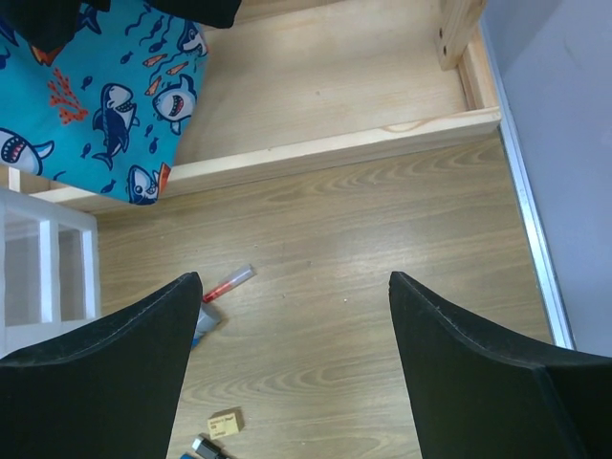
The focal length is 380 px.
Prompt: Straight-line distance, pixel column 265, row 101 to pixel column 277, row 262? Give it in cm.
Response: It's about 20.4 cm.

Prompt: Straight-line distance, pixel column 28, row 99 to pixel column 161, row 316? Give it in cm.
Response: It's about 25.4 cm.

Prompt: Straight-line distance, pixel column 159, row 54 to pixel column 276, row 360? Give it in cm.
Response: It's about 33.8 cm.

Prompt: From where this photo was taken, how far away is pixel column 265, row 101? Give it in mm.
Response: Roughly 475 mm from the viewpoint.

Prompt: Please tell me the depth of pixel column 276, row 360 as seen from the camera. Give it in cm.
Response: Roughly 42.4 cm from the viewpoint.

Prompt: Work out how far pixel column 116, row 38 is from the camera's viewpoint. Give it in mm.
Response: 309 mm, roughly.

